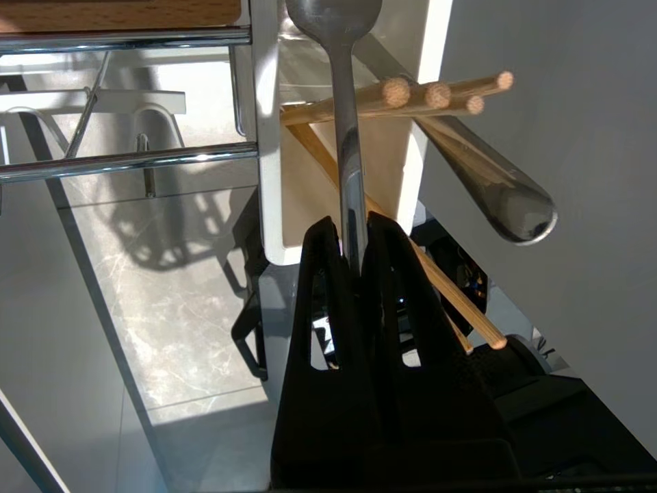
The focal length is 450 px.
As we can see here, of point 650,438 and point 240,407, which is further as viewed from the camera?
point 240,407

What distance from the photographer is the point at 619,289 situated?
0.175 meters

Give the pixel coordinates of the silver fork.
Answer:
(348, 137)

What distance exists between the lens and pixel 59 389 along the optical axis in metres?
0.574

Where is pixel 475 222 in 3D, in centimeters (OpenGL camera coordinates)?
(8.6, 1.4, -26.1)

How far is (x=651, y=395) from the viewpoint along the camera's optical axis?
6.58 inches

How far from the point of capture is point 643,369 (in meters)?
0.169

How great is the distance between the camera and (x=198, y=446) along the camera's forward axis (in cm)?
130.8

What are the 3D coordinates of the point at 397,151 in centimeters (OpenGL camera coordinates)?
(3.2, 4.4, -20.8)

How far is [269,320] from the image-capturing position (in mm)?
733

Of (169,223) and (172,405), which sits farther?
(172,405)

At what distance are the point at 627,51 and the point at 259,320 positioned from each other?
0.653m

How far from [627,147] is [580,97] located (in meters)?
0.031

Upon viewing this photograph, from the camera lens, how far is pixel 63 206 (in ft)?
2.492

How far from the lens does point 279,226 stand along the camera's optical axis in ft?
0.688

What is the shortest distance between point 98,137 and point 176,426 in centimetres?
85.2

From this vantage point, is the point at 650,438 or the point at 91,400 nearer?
the point at 650,438

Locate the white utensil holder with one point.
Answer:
(266, 171)

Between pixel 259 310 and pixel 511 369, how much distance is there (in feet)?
1.284

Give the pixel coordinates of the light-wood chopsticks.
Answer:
[423, 95]
